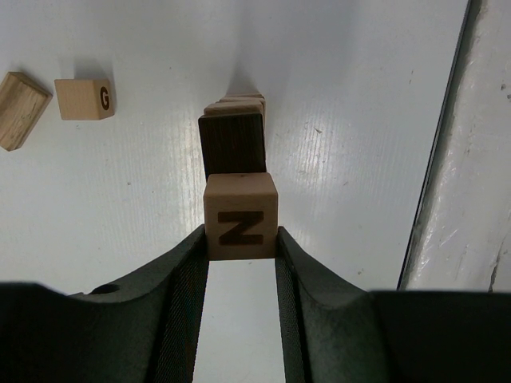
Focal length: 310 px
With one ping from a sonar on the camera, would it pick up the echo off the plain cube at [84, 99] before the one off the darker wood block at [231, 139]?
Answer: no
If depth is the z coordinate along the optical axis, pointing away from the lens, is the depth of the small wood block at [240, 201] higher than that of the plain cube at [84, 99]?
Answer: no
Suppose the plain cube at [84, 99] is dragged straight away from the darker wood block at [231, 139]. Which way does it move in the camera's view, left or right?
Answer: left
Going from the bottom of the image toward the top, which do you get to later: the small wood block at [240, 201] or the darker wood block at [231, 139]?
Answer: the darker wood block
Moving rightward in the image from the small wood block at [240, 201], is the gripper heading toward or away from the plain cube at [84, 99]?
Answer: away from
